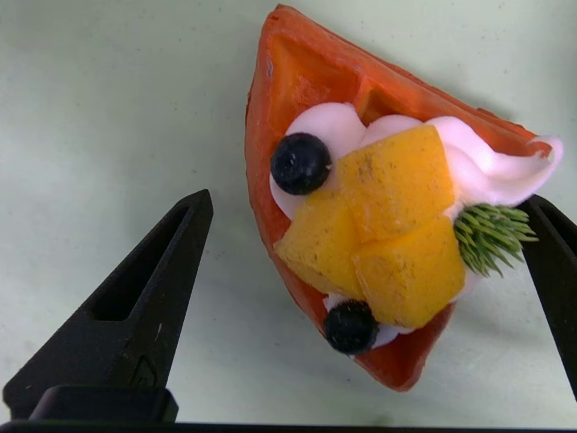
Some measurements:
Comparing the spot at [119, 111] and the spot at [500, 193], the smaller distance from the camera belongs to the spot at [500, 193].
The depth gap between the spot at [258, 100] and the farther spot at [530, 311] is 3 cm.
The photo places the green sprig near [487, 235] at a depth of 8 cm.
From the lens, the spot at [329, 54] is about 9 cm away.
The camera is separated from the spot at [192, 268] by 10 cm.
